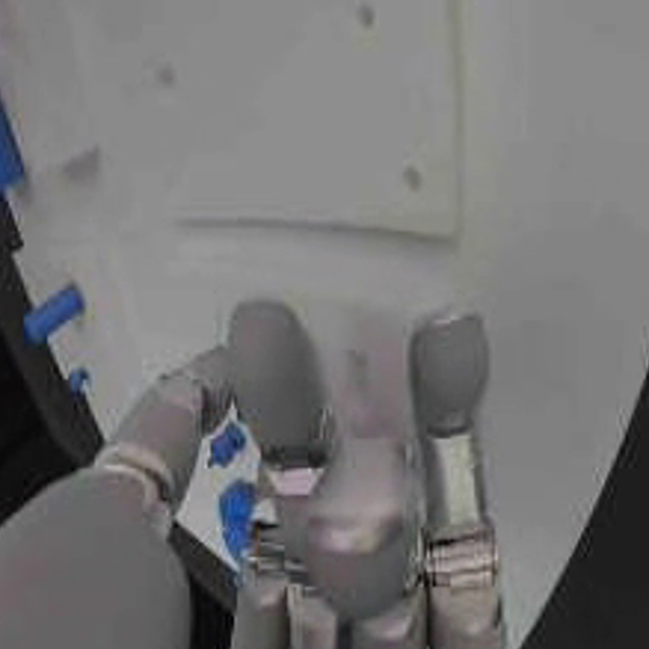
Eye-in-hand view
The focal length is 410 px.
Is the gap between the camera and pixel [274, 25] smaller than 0.24m?
A: Yes B: No
Answer: A
Checking: how far is pixel [220, 259] from my camera right now?
A: 0.03m B: 0.15m C: 0.31m D: 0.07m
Answer: B
whats closer to the camera pixel [404, 182] or pixel [60, 410]
A: pixel [404, 182] B: pixel [60, 410]
Answer: A
Going by depth from the camera, is pixel [208, 526] the nearer one relative to pixel [197, 241]?
A: No B: Yes
Answer: A
Find the depth of pixel [526, 161].
A: 0.09m B: 0.15m
Answer: A
